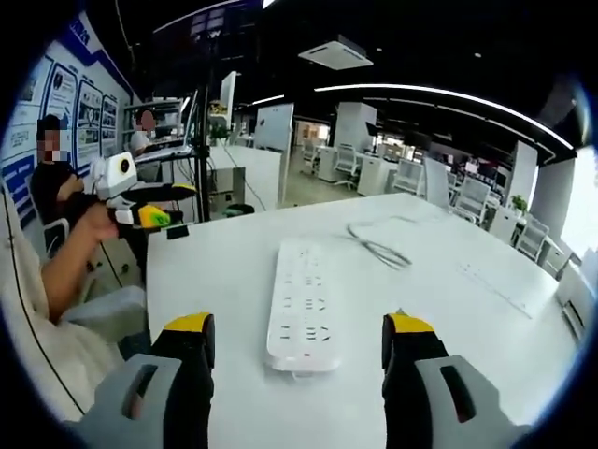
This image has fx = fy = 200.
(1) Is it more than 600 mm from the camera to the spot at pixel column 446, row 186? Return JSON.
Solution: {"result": true}
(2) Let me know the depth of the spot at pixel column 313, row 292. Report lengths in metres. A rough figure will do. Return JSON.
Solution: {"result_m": 0.23}
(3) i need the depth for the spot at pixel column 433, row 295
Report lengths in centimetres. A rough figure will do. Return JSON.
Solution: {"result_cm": 28}
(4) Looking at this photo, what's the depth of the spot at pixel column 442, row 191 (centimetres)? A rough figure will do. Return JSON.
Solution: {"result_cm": 120}
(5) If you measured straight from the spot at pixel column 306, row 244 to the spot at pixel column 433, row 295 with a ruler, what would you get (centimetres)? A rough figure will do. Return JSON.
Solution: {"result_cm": 25}
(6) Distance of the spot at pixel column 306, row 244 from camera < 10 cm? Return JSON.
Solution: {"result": false}
